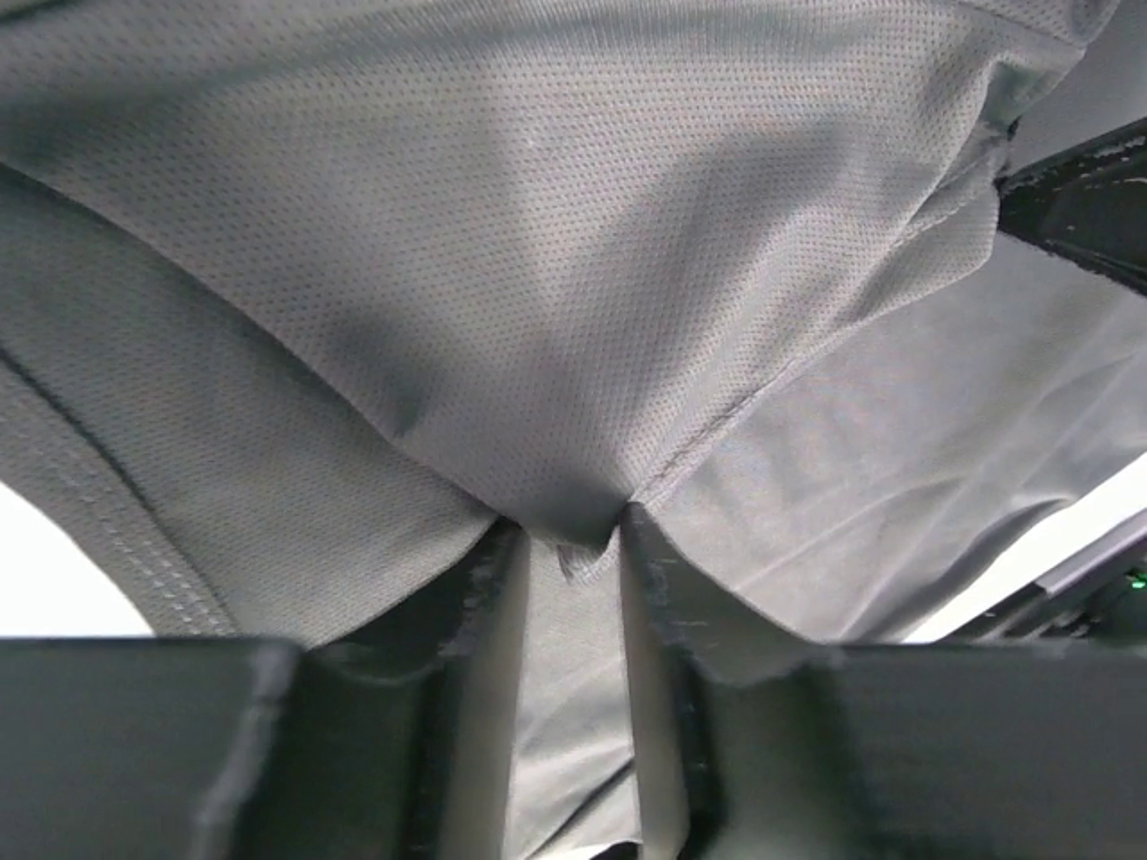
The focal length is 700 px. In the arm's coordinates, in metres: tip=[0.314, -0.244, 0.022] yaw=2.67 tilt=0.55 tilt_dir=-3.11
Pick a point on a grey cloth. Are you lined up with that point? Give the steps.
Grey cloth: pixel (368, 278)
Going straight down, the gripper lands at: (566, 509)
Offset right in the image ≈ -0.030 m
Offset up in the image ≈ 0.057 m
Image right, in the arm's axes = (cos(yaw), sin(yaw)) = (cos(2.67), sin(2.67)) = (-0.891, 0.454)
Image up, in the arm's axes = (-sin(yaw), cos(yaw)) = (-0.454, -0.891)
Move = offset right × image right + offset up × image up = -0.030 × (-0.891, 0.454) + 0.057 × (-0.454, -0.891) = (0.001, -0.064) m
New position = tip + move = (0.314, -0.244) + (0.001, -0.064) = (0.315, -0.308) m
Length of the move = √(0.001² + (-0.064)²) = 0.064 m
Lined up (within 0.02 m)? 0.064 ≥ 0.02, so no
